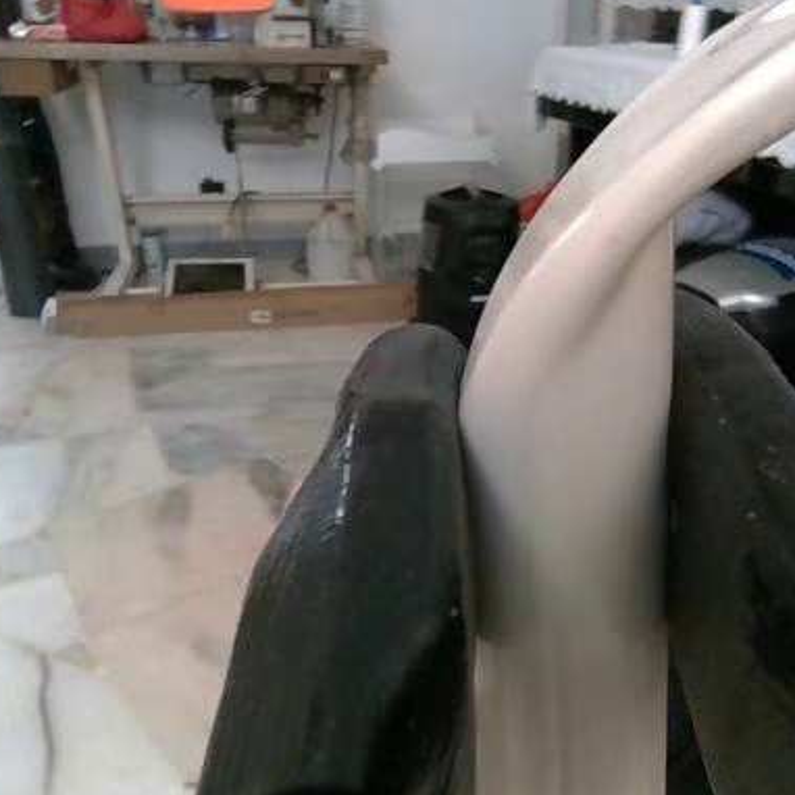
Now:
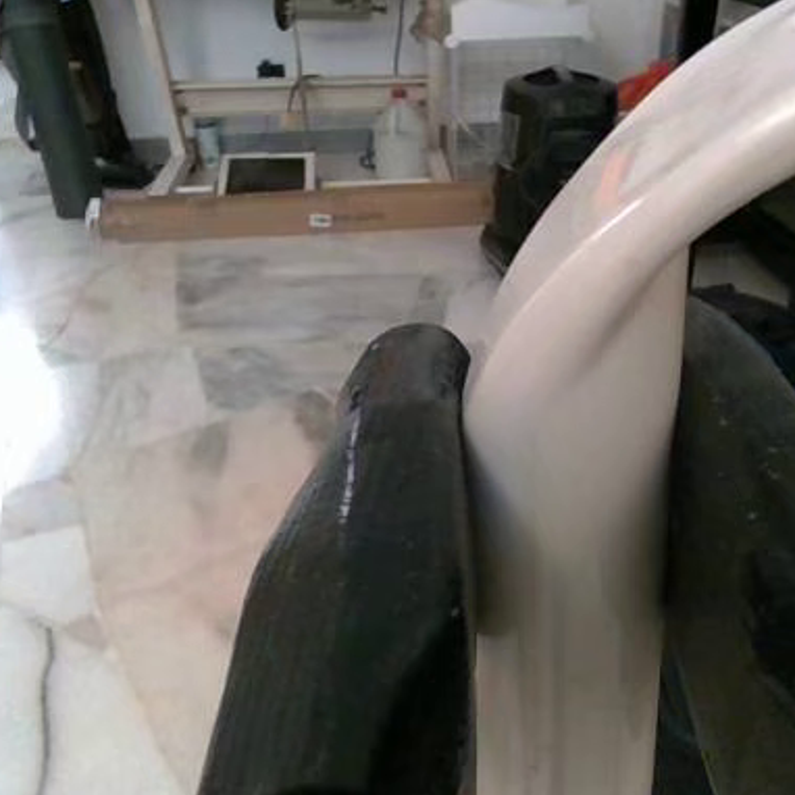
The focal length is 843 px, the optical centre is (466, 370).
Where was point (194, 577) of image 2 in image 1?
[169, 608]
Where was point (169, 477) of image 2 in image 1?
[139, 531]
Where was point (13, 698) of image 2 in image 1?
[15, 709]
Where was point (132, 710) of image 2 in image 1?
[123, 713]
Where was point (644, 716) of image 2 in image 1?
on the gripper
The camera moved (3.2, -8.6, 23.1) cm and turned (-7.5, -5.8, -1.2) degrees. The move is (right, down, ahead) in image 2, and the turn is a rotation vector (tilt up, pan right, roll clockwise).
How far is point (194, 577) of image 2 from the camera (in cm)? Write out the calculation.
Same point in image 1: (169, 608)
Lens distortion: small
With the camera's turn undone = (169, 608) rotated by (7.5, 5.8, 1.2) degrees = (265, 482)
Shift in y = 482 - 577 = -95 px
Pixels from centre = 482 - 370 = 112 px
Depth = (focal length * move down - pixels from centre * move ahead) / shift = (843 * (-8.6) - 112 * 23.1) / (-95) = (-7249.8 - 2587.2) / (-95) = -9837 / (-95) = 103.5 cm
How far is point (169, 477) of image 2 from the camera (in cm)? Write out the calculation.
Same point in image 1: (139, 531)
Lens distortion: small
With the camera's turn undone = (139, 531) rotated by (7.5, 5.8, 1.2) degrees = (236, 410)
Shift in x = 236 - 169 = 67 px
Pixels from centre = 236 - 466 = -230 px
Depth = (focal length * move right - pixels from centre * move ahead) / shift = (843 * 3.2 - (-230) * 23.1) / 67 = (2697.6 - (-5313)) / 67 = 8010.6 / 67 = 119.6 cm
